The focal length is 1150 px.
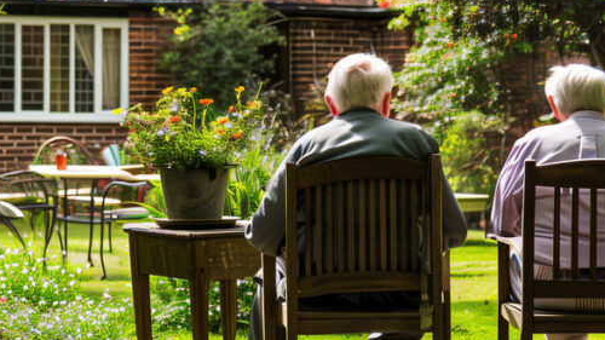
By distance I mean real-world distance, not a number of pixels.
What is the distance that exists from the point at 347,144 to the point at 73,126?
39.2 feet

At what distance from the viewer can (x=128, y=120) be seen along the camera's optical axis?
6083mm

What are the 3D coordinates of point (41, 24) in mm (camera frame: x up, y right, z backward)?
(2006, -3603, -15883)

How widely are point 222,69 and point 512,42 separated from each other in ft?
18.5

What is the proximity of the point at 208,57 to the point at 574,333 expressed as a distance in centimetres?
1133

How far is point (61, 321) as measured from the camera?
17.8 feet

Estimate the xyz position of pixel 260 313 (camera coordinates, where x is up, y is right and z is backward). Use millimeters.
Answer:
(-597, -173, -4799)

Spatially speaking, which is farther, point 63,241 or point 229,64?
point 229,64

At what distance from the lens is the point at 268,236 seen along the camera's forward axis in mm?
4375

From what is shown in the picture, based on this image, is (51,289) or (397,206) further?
(51,289)

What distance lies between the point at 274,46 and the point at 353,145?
499 inches

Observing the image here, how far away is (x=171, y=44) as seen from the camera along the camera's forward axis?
15.9 meters

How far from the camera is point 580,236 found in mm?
4491

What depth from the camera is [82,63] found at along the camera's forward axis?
1609 cm

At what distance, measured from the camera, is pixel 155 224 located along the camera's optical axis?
559cm

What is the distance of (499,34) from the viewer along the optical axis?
1032cm

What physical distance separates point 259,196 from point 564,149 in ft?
8.93

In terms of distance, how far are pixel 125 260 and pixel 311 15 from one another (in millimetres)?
6865

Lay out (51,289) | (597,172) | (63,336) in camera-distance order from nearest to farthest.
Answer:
(597,172), (63,336), (51,289)

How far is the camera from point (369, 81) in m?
4.54

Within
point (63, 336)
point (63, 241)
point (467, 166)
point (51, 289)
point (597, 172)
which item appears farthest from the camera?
point (467, 166)

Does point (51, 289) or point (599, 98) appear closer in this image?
point (599, 98)

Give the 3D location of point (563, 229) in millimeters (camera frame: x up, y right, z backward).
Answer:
(-236, 1040, -4619)
